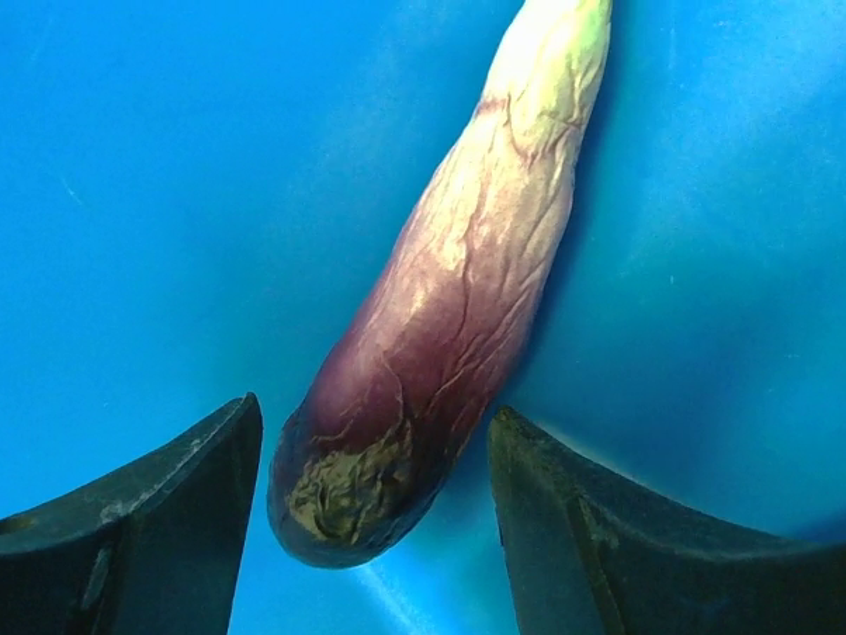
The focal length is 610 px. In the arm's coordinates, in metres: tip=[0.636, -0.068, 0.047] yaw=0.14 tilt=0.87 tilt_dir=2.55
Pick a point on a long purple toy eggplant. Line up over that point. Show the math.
Long purple toy eggplant: at (456, 281)
Where the gripper would land: (371, 419)
Error right in the picture ≈ 0.025 m
Error up in the picture ≈ 0.039 m
Picture right, in the arm's axes = (cos(yaw), sin(yaw)) = (cos(0.14), sin(0.14)) = (0.990, 0.140)
Picture up, in the arm's axes = (-sin(yaw), cos(yaw)) = (-0.140, 0.990)
Move = error right * picture right + error up * picture up = 0.025 * (0.990, 0.140) + 0.039 * (-0.140, 0.990) = (0.019, 0.042) m
New position = tip + move = (0.636, -0.068) + (0.019, 0.042) = (0.655, -0.026) m
Length of the move = sqrt(0.019^2 + 0.042^2) = 0.046 m
Lined up before moving (within 0.02 m)? 0.046 >= 0.02, so no
